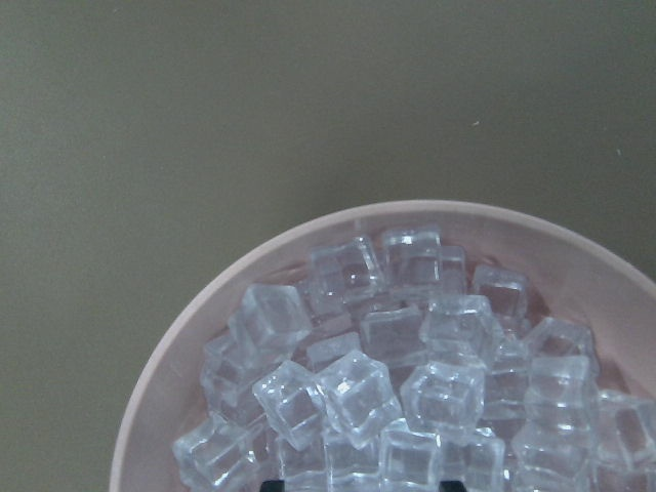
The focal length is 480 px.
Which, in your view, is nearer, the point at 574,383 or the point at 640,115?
the point at 574,383

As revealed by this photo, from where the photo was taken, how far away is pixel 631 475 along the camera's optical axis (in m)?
0.169

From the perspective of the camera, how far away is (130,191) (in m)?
0.254

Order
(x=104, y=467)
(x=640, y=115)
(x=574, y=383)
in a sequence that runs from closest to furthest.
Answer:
(x=574, y=383) < (x=640, y=115) < (x=104, y=467)

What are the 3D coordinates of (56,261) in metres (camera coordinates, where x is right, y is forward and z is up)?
(-0.147, 0.257, -0.007)

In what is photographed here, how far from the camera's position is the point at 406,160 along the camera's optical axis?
0.241m

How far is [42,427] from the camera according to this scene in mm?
256

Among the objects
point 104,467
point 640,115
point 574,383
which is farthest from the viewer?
point 104,467

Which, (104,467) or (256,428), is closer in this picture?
(256,428)

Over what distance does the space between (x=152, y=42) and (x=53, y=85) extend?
0.060m

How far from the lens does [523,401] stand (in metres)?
0.173

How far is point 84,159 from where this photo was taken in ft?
0.843

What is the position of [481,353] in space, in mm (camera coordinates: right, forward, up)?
(56, 173, -38)

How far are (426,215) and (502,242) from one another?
0.034m

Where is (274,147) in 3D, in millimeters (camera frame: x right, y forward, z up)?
(-28, 247, 53)

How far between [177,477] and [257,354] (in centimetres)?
6.0

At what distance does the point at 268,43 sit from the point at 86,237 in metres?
0.141

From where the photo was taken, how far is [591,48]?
0.233m

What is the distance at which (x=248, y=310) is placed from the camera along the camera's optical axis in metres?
0.168

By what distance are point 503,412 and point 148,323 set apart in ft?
0.585

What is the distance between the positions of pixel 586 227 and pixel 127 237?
0.234m

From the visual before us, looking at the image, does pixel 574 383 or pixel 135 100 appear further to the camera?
pixel 135 100

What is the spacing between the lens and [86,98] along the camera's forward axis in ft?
0.845
